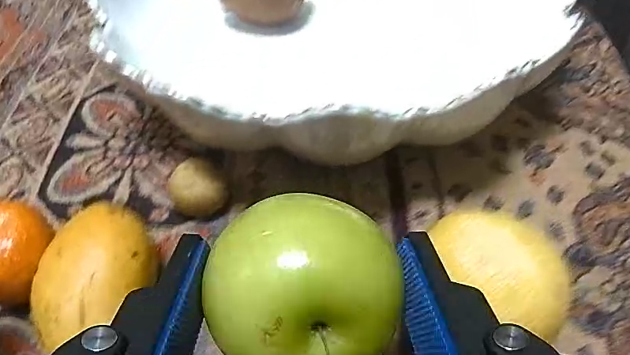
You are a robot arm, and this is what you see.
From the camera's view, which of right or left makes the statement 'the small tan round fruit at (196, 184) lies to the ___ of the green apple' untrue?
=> right
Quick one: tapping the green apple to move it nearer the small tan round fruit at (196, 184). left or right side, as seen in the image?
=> right
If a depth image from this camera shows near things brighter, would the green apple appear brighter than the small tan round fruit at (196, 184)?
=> yes
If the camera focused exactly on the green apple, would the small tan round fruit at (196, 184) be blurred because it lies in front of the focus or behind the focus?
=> behind the focus
